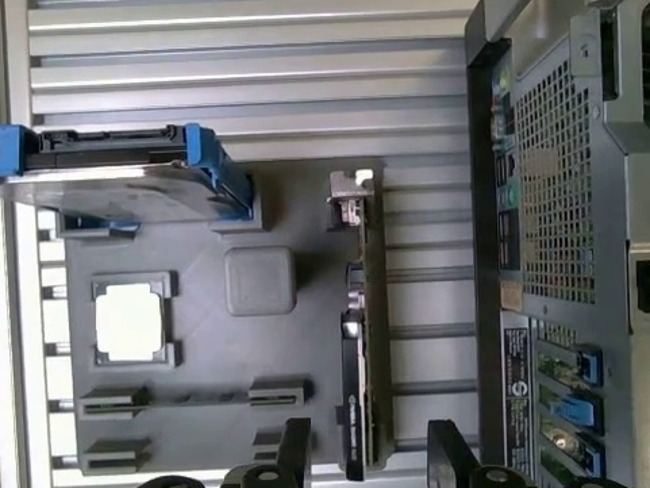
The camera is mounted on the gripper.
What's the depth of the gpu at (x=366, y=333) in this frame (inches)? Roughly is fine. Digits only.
11
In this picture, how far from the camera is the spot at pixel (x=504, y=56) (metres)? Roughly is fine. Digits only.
0.32
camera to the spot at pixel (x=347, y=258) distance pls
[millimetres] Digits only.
361
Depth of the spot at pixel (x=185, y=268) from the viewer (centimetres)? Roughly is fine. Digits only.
36
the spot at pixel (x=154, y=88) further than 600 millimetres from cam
no
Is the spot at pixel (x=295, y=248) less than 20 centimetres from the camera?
no
